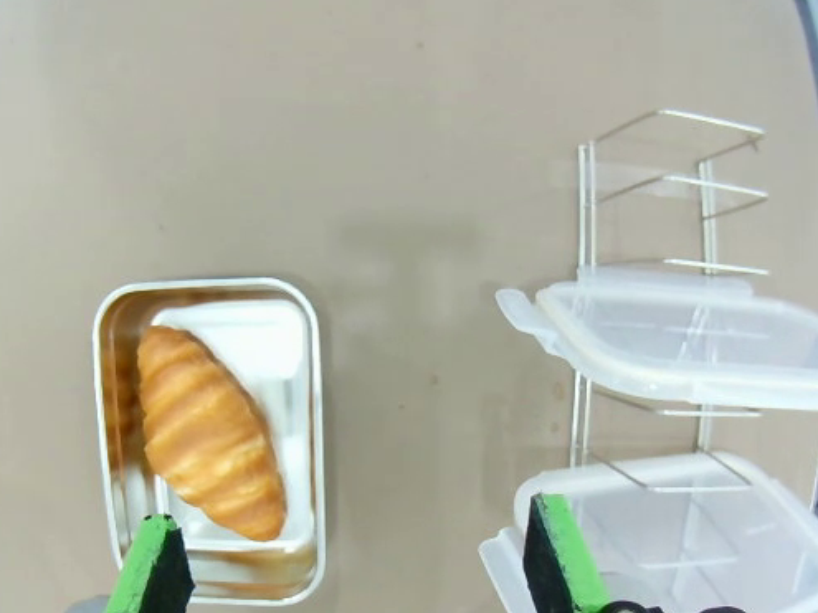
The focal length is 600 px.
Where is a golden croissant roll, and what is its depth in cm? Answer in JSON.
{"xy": [207, 438], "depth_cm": 32.9}
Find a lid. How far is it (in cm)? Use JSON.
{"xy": [651, 352], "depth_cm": 21.0}
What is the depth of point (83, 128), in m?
0.352
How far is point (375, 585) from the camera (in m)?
0.383
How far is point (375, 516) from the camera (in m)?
0.376
